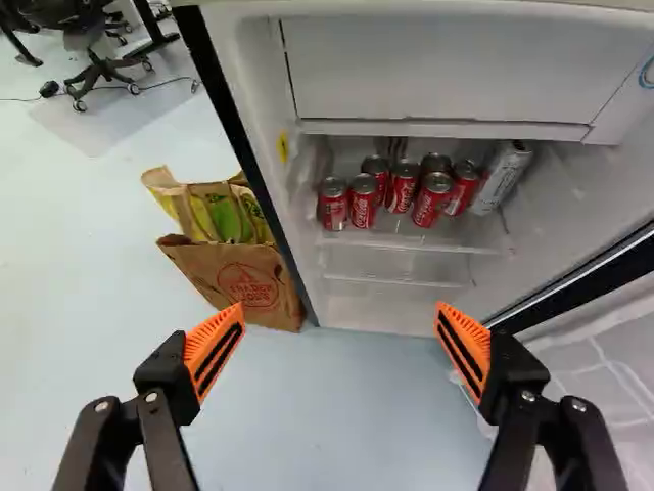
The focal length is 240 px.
### Is pixel [605, 80] or is the brown bag at pixel [239, 278] the farther one from the camera?
Probably the brown bag at pixel [239, 278].

### Is pixel [535, 47] or is pixel [106, 177] the farther one from the camera?
Probably pixel [106, 177].

### Is pixel [195, 101] or is pixel [97, 183] the farther one from the camera?
Probably pixel [195, 101].

### Is pixel [460, 188] or is pixel [170, 65] the farther one from the camera?
Probably pixel [170, 65].

### Give an estimate of the distance between the brown bag at pixel [239, 278] and pixel [106, 177].
About 1242 mm, straight-line.

